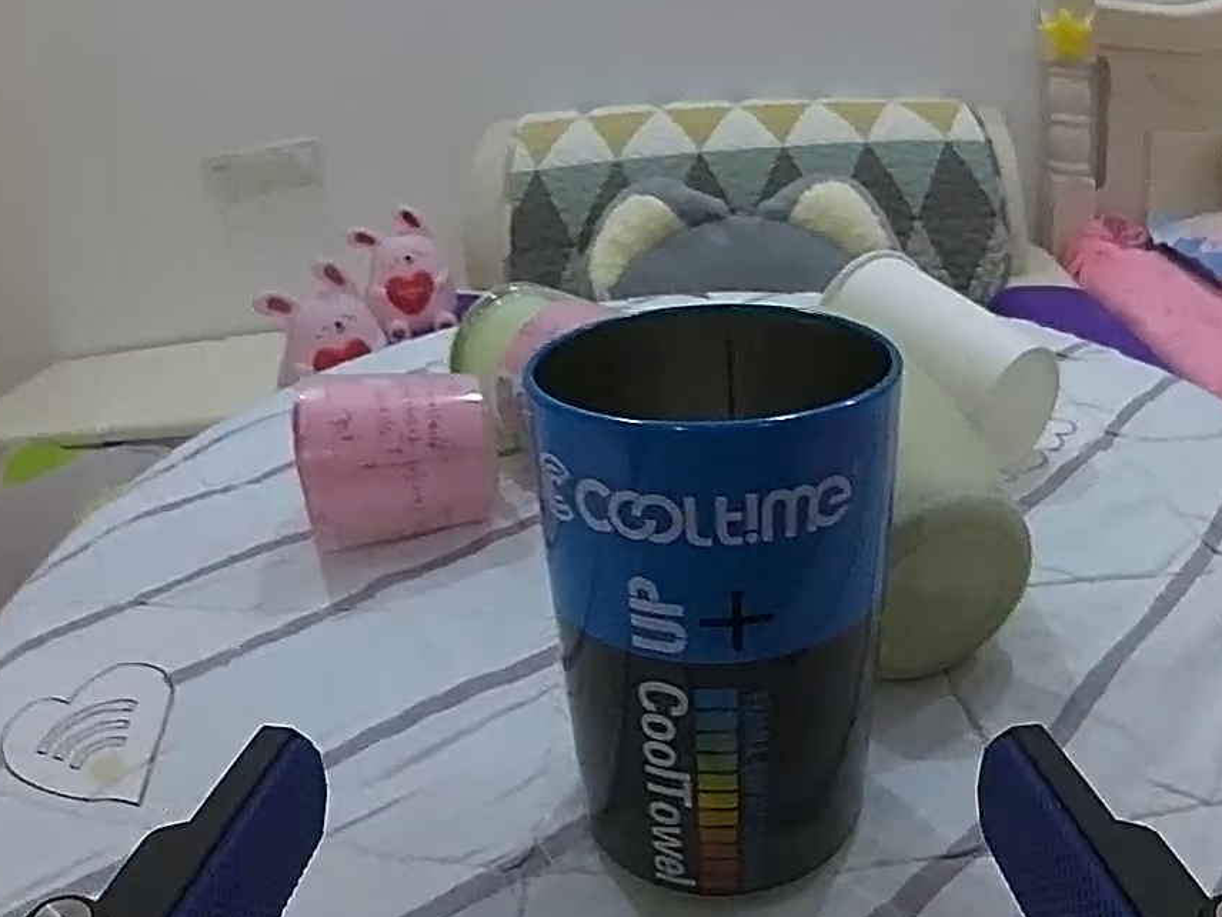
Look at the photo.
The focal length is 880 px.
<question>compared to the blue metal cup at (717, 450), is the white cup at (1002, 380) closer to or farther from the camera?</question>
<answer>farther</answer>
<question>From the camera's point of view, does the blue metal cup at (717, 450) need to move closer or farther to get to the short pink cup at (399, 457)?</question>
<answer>farther</answer>
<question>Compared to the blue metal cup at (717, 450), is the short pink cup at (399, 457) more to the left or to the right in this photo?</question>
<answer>left</answer>
